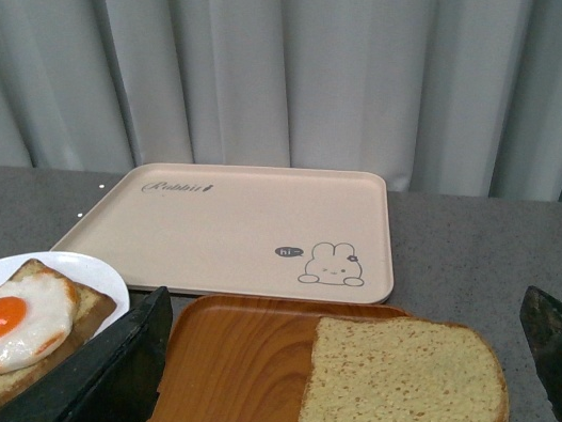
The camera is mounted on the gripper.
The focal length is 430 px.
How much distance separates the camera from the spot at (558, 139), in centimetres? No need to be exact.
It's 52 cm away.
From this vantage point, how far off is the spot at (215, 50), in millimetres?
Around 537 mm.
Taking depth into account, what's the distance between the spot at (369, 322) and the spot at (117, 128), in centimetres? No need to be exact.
Close to 46 cm.
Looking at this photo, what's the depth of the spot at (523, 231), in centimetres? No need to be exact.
It's roughly 51 cm from the lens.
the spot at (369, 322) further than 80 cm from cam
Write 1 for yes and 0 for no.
0
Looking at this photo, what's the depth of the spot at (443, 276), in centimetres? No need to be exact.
45 cm from the camera.
